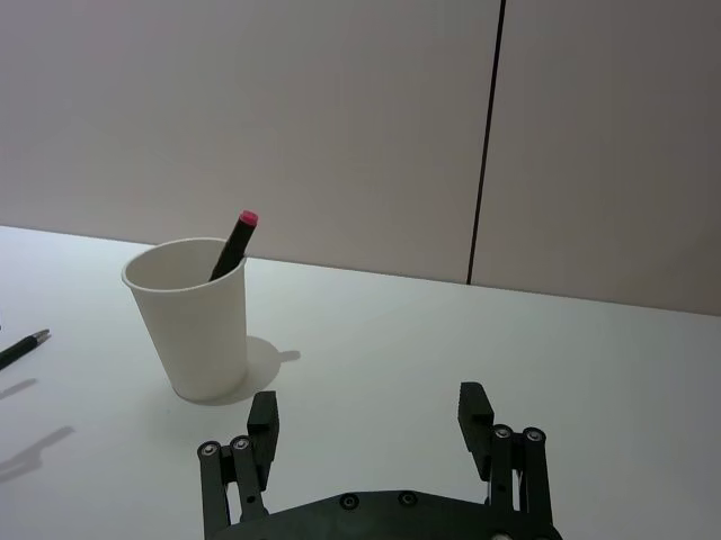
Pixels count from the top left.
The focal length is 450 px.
Point (498,431) has a depth from the camera of 14.0 centimetres.
The distance between the camera and point (450,181) comes out to 45.6 centimetres.
Looking through the camera, point (427,185) is about 46.5 centimetres away.
The image puts point (107,25) at a depth of 47.5 centimetres.
The distance from the camera to point (414,339) is 41.9 centimetres.
The range from the camera to point (539,199) is 43.9 centimetres.
Measured in 3D, the distance from point (450,181) to point (539,199) is 8.9 centimetres.
The image puts point (379,298) at a depth of 48.0 centimetres.
